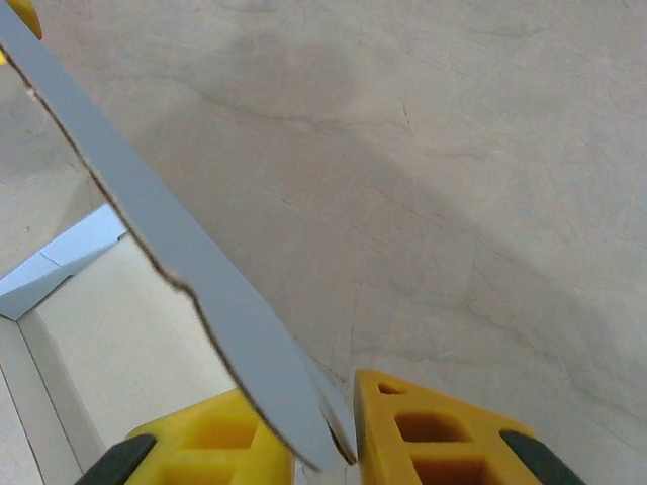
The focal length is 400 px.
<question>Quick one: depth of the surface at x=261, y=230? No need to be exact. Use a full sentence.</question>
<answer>The surface at x=261, y=230 sits 27 centimeters from the camera.</answer>
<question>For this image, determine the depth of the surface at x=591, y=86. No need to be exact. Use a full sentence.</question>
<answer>In this image, the depth of the surface at x=591, y=86 is roughly 29 centimeters.</answer>
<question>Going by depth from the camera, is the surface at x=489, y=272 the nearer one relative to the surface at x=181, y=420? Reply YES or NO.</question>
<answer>NO.</answer>
